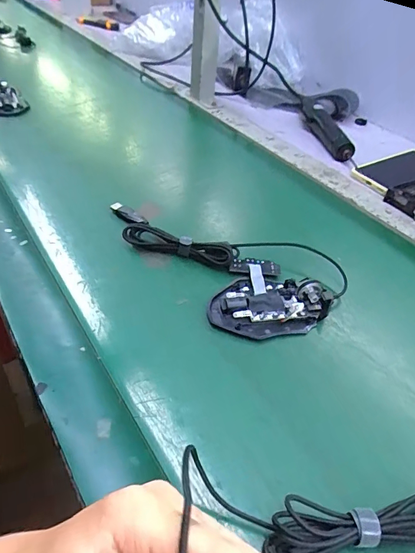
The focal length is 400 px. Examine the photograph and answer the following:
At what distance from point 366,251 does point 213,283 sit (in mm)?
226

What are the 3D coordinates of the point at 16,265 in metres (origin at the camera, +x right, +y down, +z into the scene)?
(-0.192, -0.011, 0.399)

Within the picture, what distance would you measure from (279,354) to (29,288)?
23.9 centimetres

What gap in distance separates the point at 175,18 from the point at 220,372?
37.96 inches

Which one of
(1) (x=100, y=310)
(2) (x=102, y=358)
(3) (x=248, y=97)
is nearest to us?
(2) (x=102, y=358)

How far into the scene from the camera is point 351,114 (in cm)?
77.6

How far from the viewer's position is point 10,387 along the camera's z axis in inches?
40.91

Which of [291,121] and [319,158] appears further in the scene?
[291,121]

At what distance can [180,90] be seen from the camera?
828 mm

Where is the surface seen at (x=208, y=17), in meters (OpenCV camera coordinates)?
(0.002, -0.453, 0.697)

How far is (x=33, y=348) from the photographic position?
33.0 centimetres

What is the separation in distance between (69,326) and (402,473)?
11.07 inches

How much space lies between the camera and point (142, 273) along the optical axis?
407mm

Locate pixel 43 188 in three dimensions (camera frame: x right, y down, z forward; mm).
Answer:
(-353, -190, 860)

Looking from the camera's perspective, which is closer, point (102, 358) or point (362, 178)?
point (102, 358)

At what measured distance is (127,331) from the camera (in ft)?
1.166

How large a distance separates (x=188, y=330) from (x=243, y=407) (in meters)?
0.083

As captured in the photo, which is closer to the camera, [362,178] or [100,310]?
[100,310]

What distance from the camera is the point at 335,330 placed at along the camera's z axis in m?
0.372

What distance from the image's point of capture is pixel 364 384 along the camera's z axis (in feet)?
1.080

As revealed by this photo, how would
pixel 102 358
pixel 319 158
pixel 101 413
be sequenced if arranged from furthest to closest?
1. pixel 319 158
2. pixel 102 358
3. pixel 101 413

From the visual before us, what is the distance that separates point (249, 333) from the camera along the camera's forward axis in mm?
357

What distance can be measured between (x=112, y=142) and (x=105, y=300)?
0.515 m
